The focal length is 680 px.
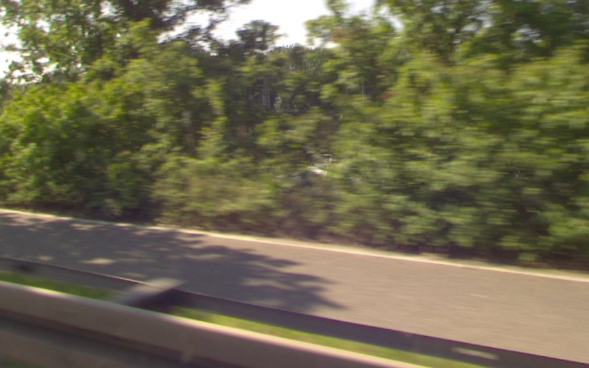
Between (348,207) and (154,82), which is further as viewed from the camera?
(154,82)

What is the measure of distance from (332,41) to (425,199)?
2.63 metres

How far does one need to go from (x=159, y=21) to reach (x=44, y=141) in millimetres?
4019

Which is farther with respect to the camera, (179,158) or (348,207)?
(179,158)

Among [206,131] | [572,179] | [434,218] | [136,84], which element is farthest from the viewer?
[136,84]

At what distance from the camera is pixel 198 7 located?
11013 millimetres

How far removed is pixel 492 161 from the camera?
5916 mm

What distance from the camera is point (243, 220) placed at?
7127mm

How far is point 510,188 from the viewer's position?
18.8 feet

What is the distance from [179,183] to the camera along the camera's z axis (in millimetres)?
7654

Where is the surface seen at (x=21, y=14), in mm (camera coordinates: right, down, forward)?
(-4756, -2833, 11599)

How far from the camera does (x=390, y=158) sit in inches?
245

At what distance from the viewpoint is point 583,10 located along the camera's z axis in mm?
8451

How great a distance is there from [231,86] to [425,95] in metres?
3.13

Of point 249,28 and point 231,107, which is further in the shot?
point 249,28

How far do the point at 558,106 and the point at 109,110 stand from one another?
5.66 meters

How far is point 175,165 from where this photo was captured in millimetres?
7813

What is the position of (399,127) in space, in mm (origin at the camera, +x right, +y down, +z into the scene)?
(1007, -519, 6511)

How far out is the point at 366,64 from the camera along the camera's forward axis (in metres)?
8.95

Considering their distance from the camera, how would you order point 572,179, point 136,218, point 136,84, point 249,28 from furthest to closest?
point 249,28, point 136,84, point 136,218, point 572,179

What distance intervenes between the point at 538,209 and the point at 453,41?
13.6 feet

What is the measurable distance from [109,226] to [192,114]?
5.97 feet

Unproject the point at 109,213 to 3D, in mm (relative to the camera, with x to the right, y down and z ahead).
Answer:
(-2181, 328, 8075)
